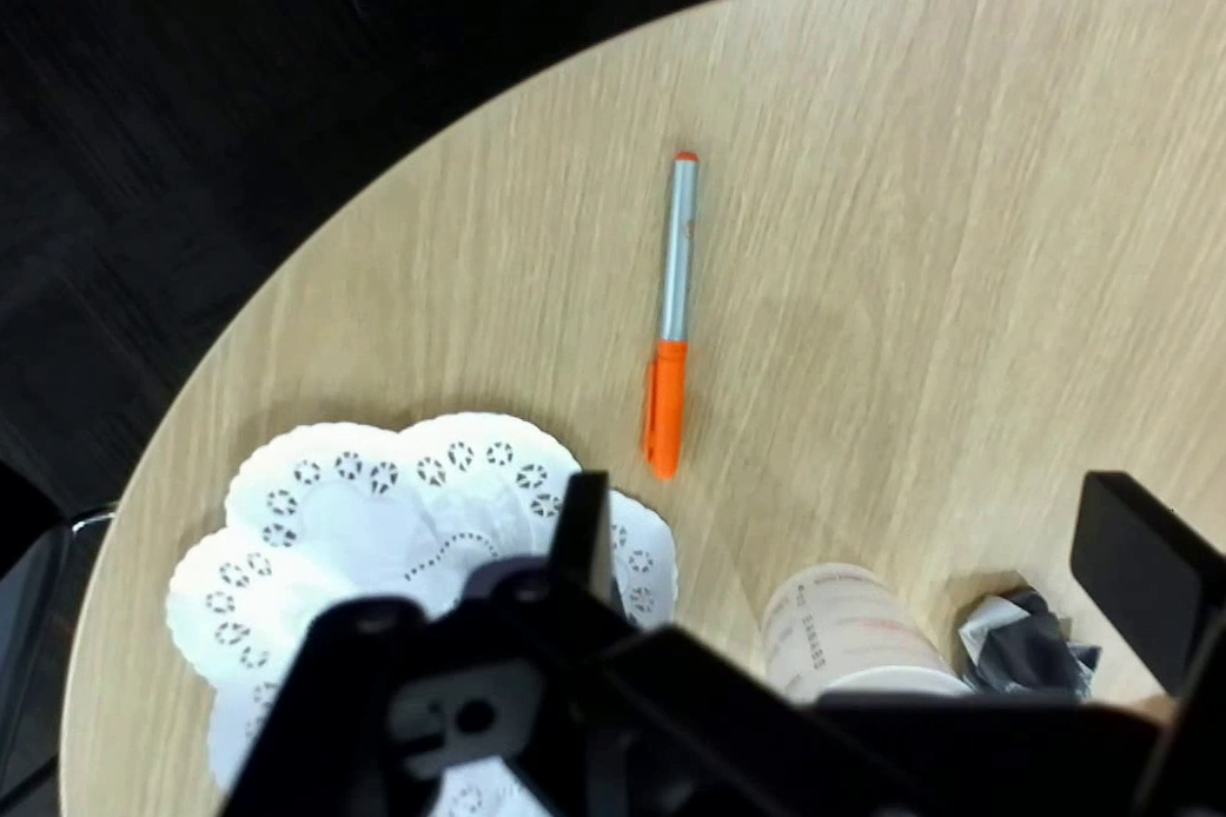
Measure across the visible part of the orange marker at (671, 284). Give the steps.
True size ≈ 14.2 cm
Edges: (658, 477), (681, 152)
Size in the image = √((681 - 658)² + (477 - 152)²) = 326 px
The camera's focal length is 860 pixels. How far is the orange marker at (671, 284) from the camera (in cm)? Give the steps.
Depth = focal length · true size / size in the image = 860 · 14.2 / 326 = 37.5 cm
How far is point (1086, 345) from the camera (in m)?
0.392
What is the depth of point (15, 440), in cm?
113.1
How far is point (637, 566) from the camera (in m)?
0.409
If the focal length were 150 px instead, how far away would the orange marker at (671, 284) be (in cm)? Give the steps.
Depth = focal length · true size / size in the image = 150 · 14.2 / 326 = 6.5 cm
